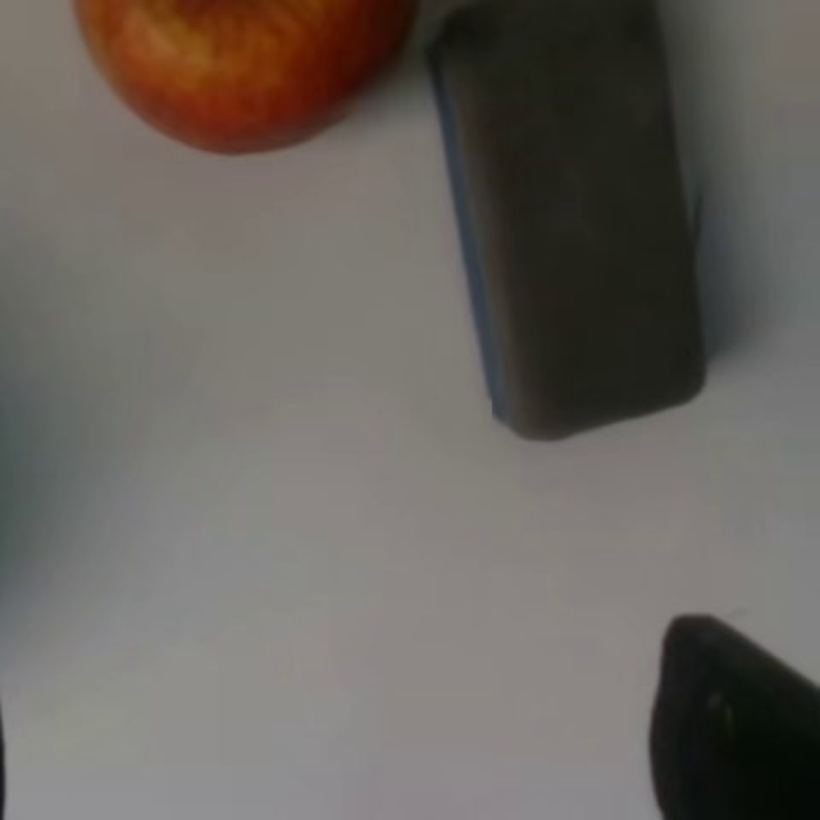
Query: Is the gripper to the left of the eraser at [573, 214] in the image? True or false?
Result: True
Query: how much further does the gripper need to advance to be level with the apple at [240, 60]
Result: About 0.118 m.
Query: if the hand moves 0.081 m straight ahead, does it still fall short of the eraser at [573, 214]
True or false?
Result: True
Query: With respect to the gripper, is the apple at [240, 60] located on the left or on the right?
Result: For the apple at [240, 60], it's left.
